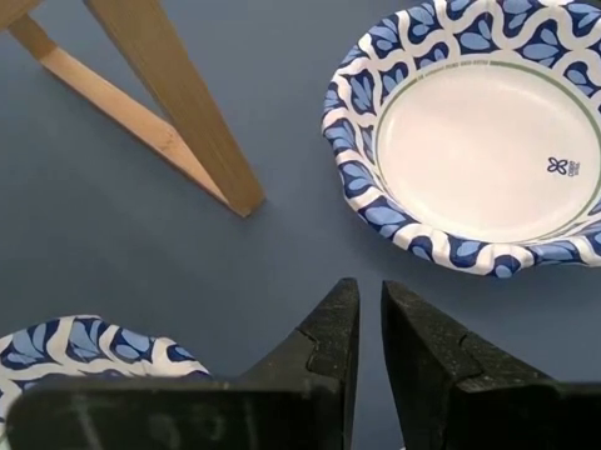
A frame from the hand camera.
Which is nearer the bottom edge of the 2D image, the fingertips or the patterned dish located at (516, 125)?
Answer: the fingertips
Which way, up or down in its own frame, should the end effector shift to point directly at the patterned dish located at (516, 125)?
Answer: up
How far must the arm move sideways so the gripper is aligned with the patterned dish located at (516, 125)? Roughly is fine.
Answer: right 10 centimeters
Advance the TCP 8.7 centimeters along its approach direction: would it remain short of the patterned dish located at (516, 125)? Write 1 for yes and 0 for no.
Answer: 1
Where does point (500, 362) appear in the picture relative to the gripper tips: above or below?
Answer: below
